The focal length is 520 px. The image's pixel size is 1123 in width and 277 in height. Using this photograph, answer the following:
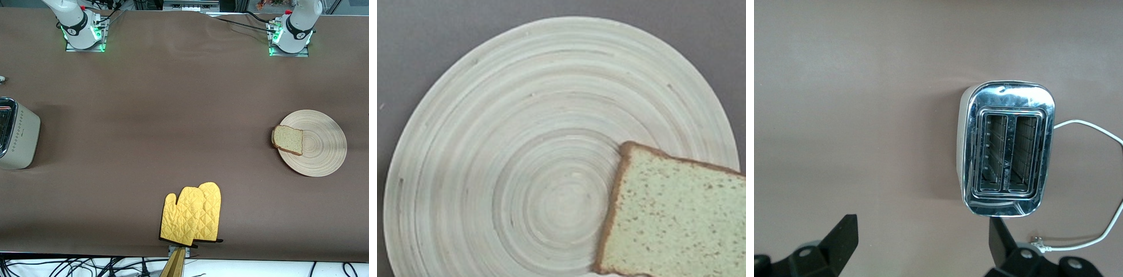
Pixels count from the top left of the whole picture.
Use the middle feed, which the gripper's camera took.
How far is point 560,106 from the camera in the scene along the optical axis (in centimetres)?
42.5

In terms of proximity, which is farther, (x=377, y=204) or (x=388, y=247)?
(x=377, y=204)

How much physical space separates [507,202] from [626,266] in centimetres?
11.7

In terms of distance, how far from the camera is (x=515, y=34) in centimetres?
38.2

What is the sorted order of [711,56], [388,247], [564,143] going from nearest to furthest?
1. [388,247]
2. [564,143]
3. [711,56]

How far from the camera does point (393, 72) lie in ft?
1.316

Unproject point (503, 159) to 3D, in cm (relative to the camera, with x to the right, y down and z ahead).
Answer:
(-4.7, 1.8, 42.0)

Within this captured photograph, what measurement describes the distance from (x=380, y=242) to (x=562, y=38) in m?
0.217

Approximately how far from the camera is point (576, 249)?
0.452 meters

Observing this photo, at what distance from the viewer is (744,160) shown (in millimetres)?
499

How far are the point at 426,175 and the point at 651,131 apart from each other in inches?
7.52

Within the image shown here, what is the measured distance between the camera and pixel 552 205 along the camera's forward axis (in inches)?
17.37

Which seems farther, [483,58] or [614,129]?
[614,129]

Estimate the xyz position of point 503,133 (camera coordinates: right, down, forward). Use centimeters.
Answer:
(-4.6, -0.4, 41.4)

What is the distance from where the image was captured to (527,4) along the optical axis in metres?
0.425

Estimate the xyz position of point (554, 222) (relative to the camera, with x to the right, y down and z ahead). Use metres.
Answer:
(-0.006, 0.073, 0.443)

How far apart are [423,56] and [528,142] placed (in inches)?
4.11

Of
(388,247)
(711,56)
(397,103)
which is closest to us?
(388,247)

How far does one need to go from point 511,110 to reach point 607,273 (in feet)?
0.531

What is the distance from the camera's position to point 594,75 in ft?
1.384

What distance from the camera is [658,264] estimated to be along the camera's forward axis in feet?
1.441

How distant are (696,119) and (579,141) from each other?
0.101 meters

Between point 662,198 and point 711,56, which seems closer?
point 662,198
